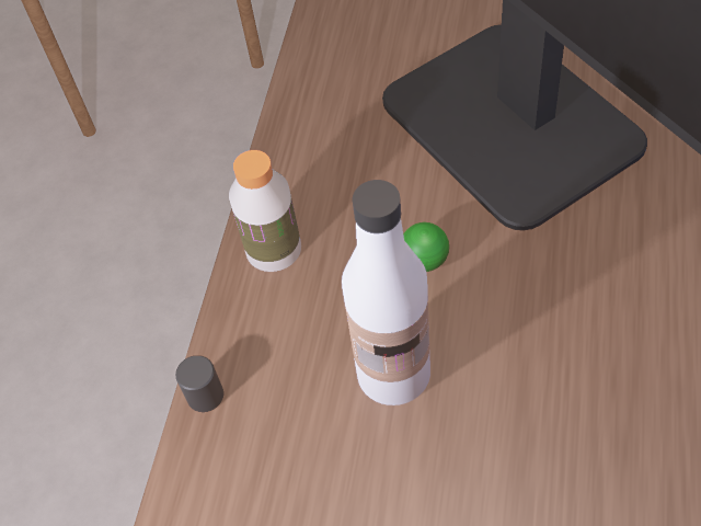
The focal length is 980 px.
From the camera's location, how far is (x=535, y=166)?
898 millimetres

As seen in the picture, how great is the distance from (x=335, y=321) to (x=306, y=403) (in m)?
0.079

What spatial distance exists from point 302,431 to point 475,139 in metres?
0.326

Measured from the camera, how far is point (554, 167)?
89.6cm

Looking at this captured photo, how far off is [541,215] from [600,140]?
0.104 metres

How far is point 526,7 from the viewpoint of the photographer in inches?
31.79

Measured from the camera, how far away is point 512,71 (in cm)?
90.1

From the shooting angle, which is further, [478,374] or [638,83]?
[478,374]

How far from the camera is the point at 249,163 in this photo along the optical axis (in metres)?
0.788

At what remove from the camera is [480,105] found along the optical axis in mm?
945

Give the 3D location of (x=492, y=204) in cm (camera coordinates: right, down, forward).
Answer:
(12.7, -5.2, 87.8)

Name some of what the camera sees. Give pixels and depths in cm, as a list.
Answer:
- monitor (645, 46): 70.4 cm
- bottle (386, 300): 66.5 cm
- cylinder (199, 384): 76.5 cm
- ball (427, 243): 82.3 cm

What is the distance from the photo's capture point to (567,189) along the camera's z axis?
34.66 inches

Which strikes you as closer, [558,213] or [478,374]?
[478,374]

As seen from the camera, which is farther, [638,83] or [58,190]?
[58,190]

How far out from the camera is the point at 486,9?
1.034 m

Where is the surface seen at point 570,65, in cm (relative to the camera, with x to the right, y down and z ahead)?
(22.0, -19.8, 97.9)

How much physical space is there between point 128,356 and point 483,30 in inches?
38.53
